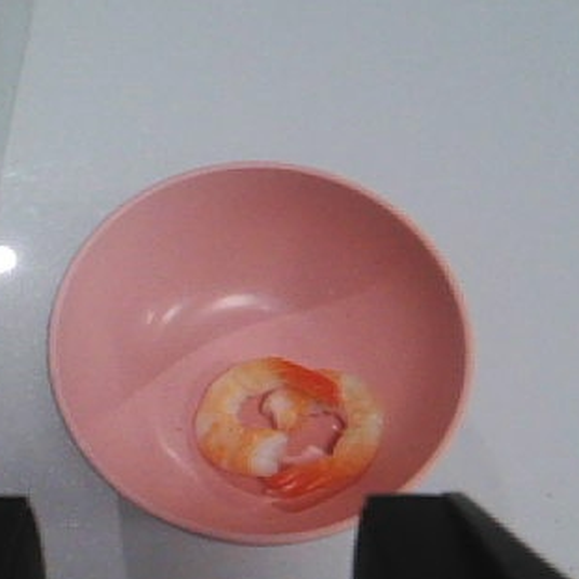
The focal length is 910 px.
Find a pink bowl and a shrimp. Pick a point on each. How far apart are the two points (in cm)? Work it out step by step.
Pink bowl: at (233, 263), depth: about 34.2 cm
Shrimp: at (242, 449), depth: about 32.1 cm
Difference in the image plane: about 6.7 cm
Depth difference = 34.2 - 32.1 = 2.1 cm
Total distance = sqrt(difference in the image plane^2 + depth difference^2) = sqrt(6.7^2 + 2.1^2) = 7.0 cm
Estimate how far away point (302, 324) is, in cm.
34.1
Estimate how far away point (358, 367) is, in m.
0.329
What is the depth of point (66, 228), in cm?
38.6
